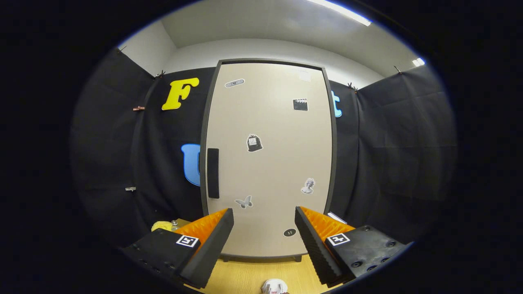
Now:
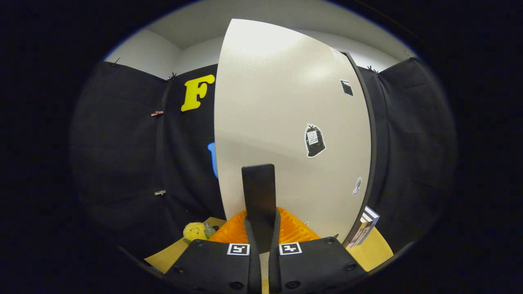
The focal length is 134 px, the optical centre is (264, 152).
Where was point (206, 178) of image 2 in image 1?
[175, 177]
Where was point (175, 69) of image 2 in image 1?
[165, 67]
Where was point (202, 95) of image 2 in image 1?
[183, 97]
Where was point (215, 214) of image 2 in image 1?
[182, 215]
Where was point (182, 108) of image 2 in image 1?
[163, 107]
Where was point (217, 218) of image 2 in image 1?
[183, 219]
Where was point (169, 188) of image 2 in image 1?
[140, 185]
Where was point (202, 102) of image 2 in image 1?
[182, 104]
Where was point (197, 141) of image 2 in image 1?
[171, 141]
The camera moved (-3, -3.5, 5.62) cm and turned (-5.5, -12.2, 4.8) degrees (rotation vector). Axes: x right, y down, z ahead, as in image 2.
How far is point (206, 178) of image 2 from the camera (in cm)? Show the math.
In image 1: (175, 177)
Lens distortion: too large to triangulate
Depth by eye ≈ 78.9 cm
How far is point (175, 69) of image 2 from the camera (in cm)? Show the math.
In image 1: (165, 67)
Lens distortion: too large to triangulate
Depth by eye ≈ 78.1 cm
